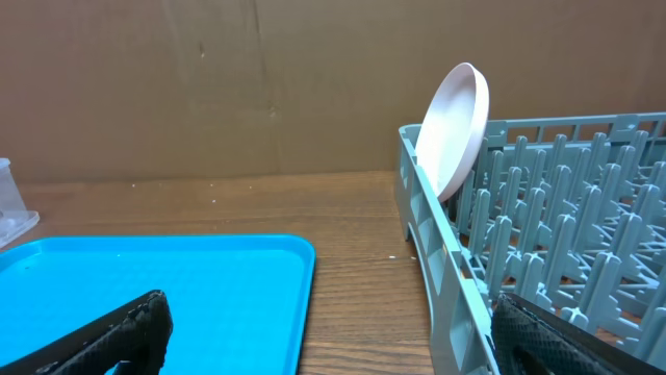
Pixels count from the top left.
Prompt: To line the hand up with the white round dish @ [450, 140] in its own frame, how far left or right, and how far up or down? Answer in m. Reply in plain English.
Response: The in-plane displacement from the gripper axis to the white round dish @ [450, 140] amounts to 0.158 m to the right and 0.060 m down.

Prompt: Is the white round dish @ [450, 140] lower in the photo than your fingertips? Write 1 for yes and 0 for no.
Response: 0.

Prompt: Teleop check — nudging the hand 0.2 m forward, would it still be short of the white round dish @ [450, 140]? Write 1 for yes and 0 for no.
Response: 1

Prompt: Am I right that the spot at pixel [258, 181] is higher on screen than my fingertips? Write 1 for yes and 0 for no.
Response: 1.

